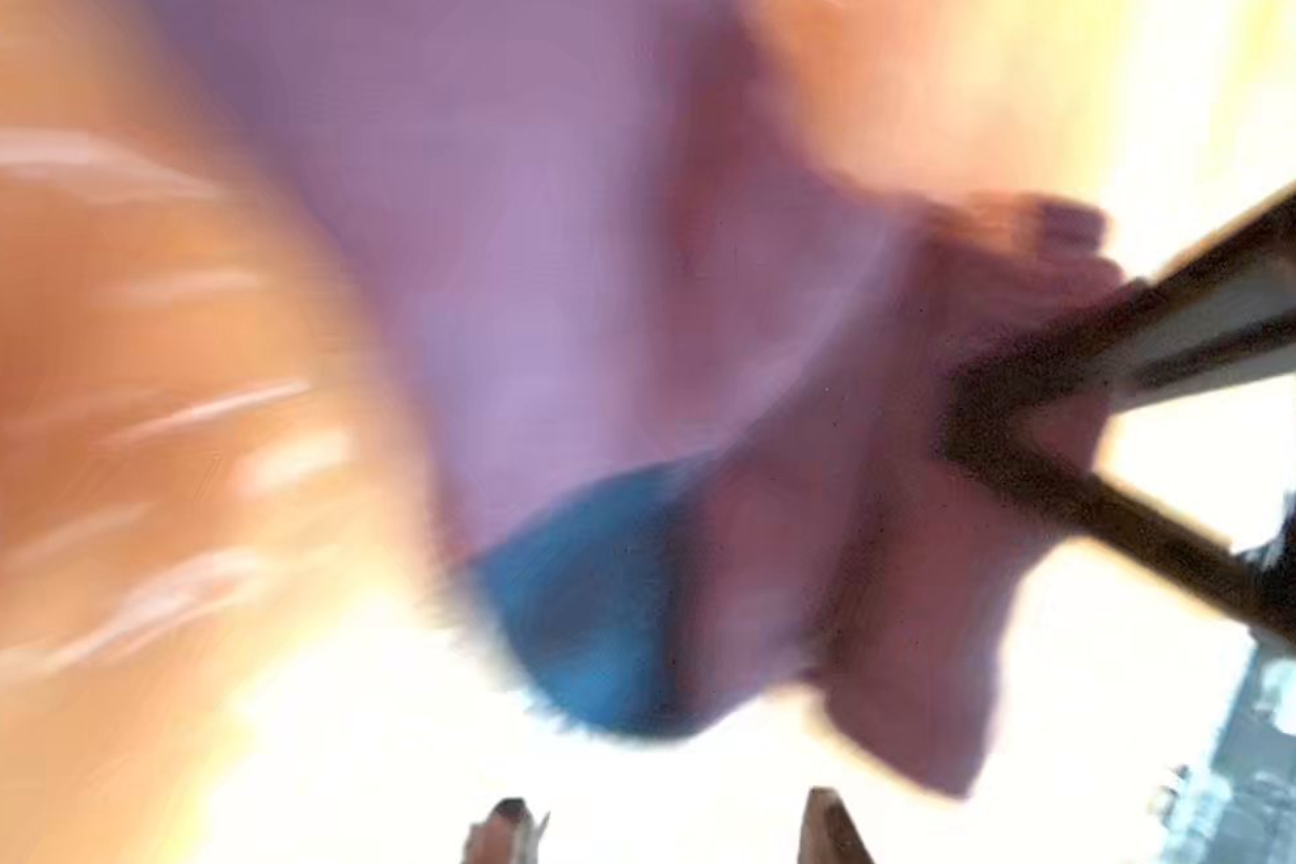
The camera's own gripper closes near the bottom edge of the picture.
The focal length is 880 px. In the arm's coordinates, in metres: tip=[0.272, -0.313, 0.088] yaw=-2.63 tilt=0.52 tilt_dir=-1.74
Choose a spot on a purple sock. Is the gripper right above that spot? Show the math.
Purple sock: at (464, 125)
Where the gripper would land: (518, 624)
Gap right in the picture: about -0.009 m
Gap up in the picture: about 0.080 m
Picture right, in the arm's axes = (cos(yaw), sin(yaw)) = (cos(-2.63), sin(-2.63)) = (-0.872, -0.490)
Picture up, in the arm's axes = (-sin(yaw), cos(yaw)) = (0.490, -0.872)
Move = gap right * picture right + gap up * picture up = -0.009 * (-0.872, -0.490) + 0.080 * (0.490, -0.872) = (0.047, -0.065) m
Goal = tip + move = (0.272, -0.313) + (0.047, -0.065) = (0.319, -0.378) m
Distance to move = sqrt(0.047^2 + (-0.065)^2) = 0.080 m
Lined up (within 0.02 m)? 0.080 >= 0.02, so no
